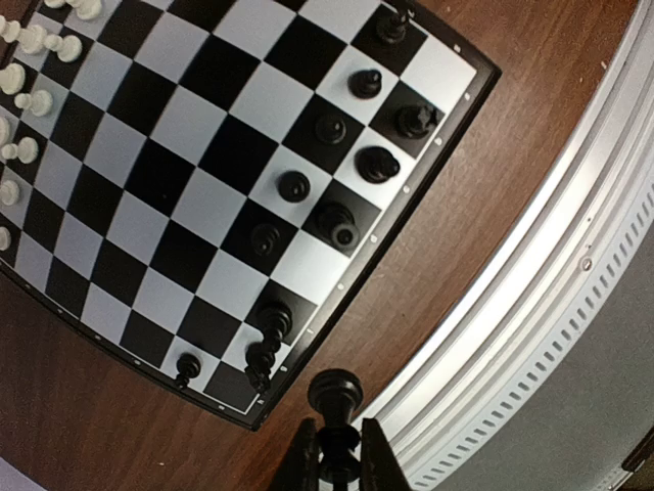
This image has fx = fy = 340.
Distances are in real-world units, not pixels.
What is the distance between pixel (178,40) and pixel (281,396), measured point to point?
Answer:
Around 8.6in.
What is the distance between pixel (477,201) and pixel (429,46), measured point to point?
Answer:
Around 3.8in.
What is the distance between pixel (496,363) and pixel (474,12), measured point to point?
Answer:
Around 9.5in.
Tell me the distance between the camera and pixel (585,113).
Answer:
Around 7.4in.
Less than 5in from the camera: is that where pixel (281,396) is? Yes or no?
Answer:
No.
